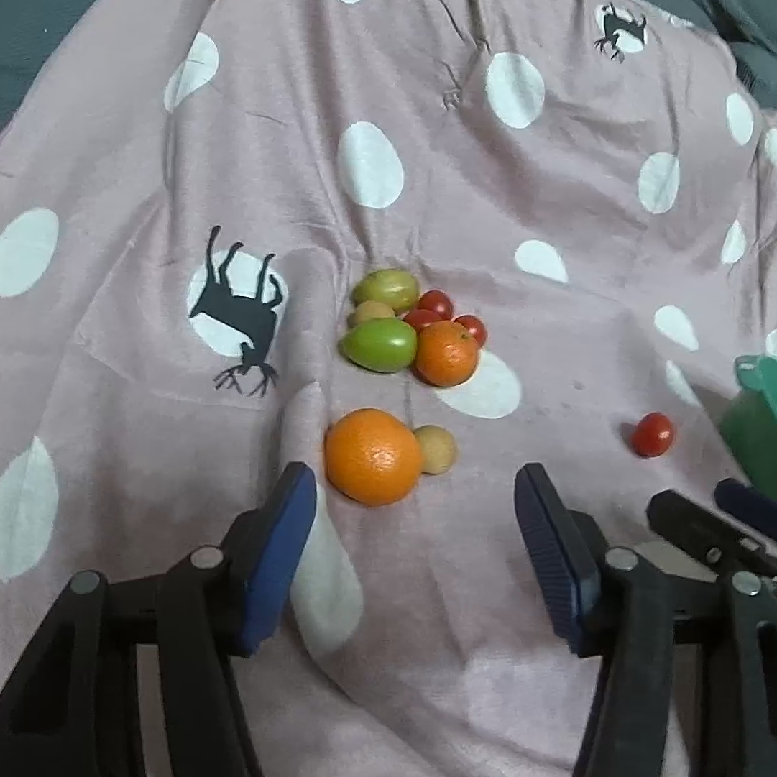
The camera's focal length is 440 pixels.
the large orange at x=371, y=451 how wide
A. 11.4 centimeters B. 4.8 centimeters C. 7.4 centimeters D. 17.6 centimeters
B.
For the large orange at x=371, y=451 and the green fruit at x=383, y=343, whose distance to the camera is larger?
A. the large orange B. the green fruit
B.
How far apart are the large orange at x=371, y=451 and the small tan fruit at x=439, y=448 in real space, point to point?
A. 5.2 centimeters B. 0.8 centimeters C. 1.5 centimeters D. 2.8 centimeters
A.
